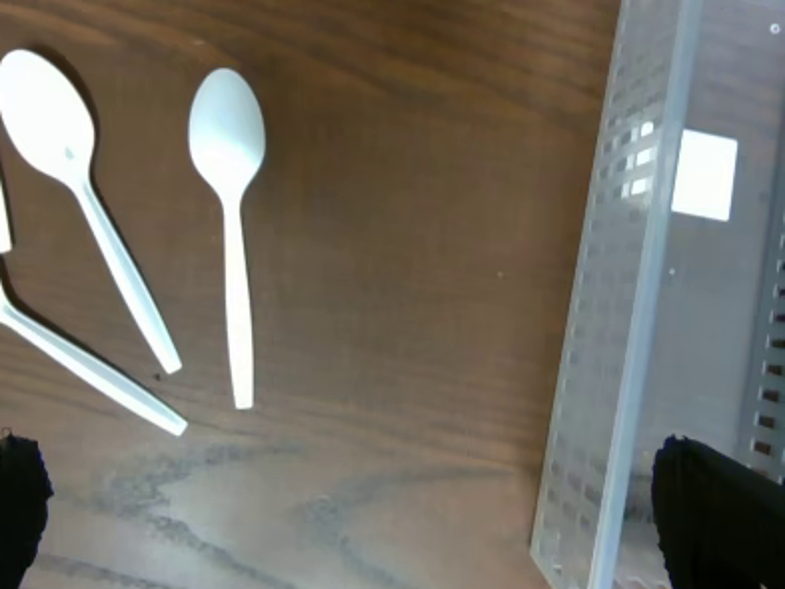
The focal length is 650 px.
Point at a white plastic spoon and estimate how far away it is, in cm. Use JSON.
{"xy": [46, 116], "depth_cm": 31.2}
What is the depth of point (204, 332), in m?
0.319
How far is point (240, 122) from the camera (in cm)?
32.2
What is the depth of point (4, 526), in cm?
8.5
